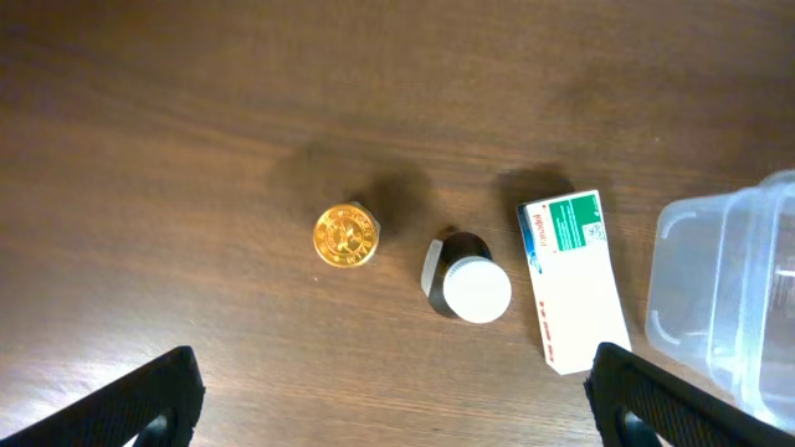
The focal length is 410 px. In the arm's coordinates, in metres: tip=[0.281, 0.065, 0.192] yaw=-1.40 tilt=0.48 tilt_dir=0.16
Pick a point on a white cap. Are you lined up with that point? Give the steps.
White cap: pixel (476, 289)
Spot straight below the gripper: (396, 276)
Error right in the picture ≈ 0.037 m
Error up in the picture ≈ 0.005 m, ignoring height (the point only appears below the landing spot because of the viewpoint)
Picture right, in the arm's axes = (cos(yaw), sin(yaw)) = (cos(-1.40), sin(-1.40)) = (0.170, -0.985)
Picture up, in the arm's axes = (-sin(yaw), cos(yaw)) = (0.985, 0.170)
Move = error right × picture right + error up × picture up = 0.037 × (0.170, -0.985) + 0.005 × (0.985, 0.170) = (0.011, -0.036) m
Goal = tip + move = (0.281, 0.065) + (0.011, -0.036) = (0.292, 0.029) m
Distance to move = √(0.011² + (-0.036)²) = 0.038 m
Lined up (within 0.02 m)? 0.038 ≥ 0.02, so no
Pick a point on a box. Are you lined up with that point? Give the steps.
Box: pixel (562, 221)
Spot straight below the gripper: (396, 276)
Error right in the picture ≈ 0.112 m
Error up in the picture ≈ 0.041 m
Picture right, in the arm's axes = (cos(yaw), sin(yaw)) = (cos(-1.40), sin(-1.40)) = (0.170, -0.985)
Picture up, in the arm's axes = (-sin(yaw), cos(yaw)) = (0.985, 0.170)
Move = error right × picture right + error up × picture up = 0.112 × (0.170, -0.985) + 0.041 × (0.985, 0.170) = (0.059, -0.103) m
Goal = tip + move = (0.281, 0.065) + (0.059, -0.103) = (0.340, -0.038) m
Distance to move = √(0.059² + (-0.103)²) = 0.119 m
Lined up (within 0.02 m)? 0.119 ≥ 0.02, so no
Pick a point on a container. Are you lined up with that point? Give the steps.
Container: pixel (722, 291)
Spot straight below the gripper: (396, 276)
Error right in the picture ≈ 0.184 m
Error up in the picture ≈ 0.000 m
Picture right, in the arm's axes = (cos(yaw), sin(yaw)) = (cos(-1.40), sin(-1.40)) = (0.170, -0.985)
Picture up, in the arm's axes = (-sin(yaw), cos(yaw)) = (0.985, 0.170)
Move = error right × picture right + error up × picture up = 0.184 × (0.170, -0.985) + 0.000 × (0.985, 0.170) = (0.031, -0.181) m
Goal = tip + move = (0.281, 0.065) + (0.031, -0.181) = (0.312, -0.116) m
Distance to move = √(0.031² + (-0.181)²) = 0.184 m
Lined up (within 0.02 m)? 0.184 ≥ 0.02, so no
